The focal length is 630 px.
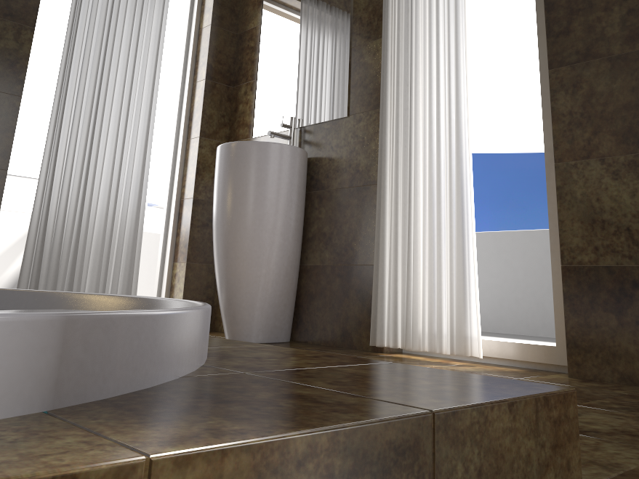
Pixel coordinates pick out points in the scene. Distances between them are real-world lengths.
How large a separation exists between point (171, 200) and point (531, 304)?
2.94 meters

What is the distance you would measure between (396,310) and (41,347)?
7.00 ft

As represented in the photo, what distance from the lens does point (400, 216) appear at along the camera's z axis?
2.72m

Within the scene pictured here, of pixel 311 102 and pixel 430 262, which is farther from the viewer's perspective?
pixel 311 102

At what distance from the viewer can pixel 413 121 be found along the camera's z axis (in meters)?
2.70

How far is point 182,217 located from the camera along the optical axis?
12.1 ft

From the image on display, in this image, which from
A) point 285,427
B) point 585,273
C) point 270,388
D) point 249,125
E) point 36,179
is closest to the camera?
point 285,427

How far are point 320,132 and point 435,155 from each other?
77 centimetres

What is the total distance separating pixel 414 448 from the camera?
696 mm

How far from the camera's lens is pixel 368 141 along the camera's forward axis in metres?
2.93

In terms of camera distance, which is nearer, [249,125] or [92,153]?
[92,153]

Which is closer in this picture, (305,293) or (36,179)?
(305,293)

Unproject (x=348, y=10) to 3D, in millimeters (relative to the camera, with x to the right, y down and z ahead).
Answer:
(150, -1169, 3090)

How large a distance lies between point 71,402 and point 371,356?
2.04 m

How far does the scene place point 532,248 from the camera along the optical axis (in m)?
5.09

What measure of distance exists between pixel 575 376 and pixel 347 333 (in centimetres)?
104

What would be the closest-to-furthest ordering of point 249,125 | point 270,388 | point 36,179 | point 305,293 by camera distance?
1. point 270,388
2. point 305,293
3. point 249,125
4. point 36,179

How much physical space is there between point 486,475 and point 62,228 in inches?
106

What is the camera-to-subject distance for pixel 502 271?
528 centimetres

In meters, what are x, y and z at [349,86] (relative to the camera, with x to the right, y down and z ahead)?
(0.15, -0.75, 3.05)

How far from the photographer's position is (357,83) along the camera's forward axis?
3.01m

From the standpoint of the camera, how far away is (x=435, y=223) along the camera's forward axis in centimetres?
258

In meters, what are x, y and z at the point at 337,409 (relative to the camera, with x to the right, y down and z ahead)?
(0.02, 0.17, 0.71)
